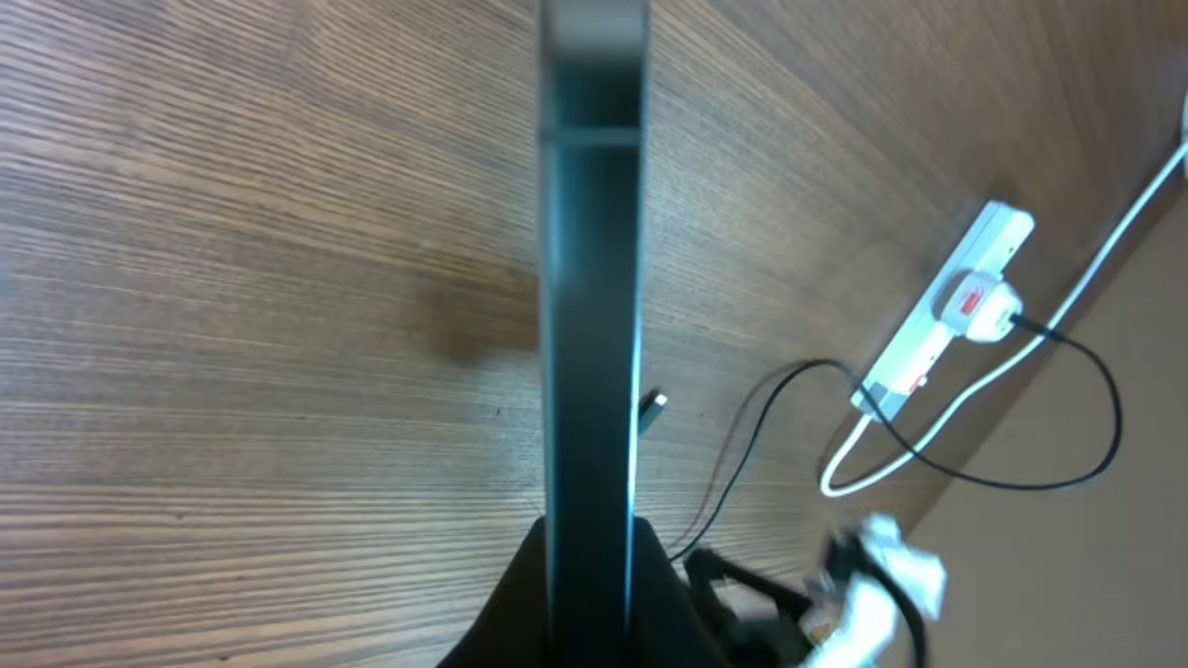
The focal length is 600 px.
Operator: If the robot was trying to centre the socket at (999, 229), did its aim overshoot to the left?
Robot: Yes.
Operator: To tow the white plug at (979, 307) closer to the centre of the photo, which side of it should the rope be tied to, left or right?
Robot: Left.
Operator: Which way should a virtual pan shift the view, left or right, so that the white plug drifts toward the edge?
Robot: Left.
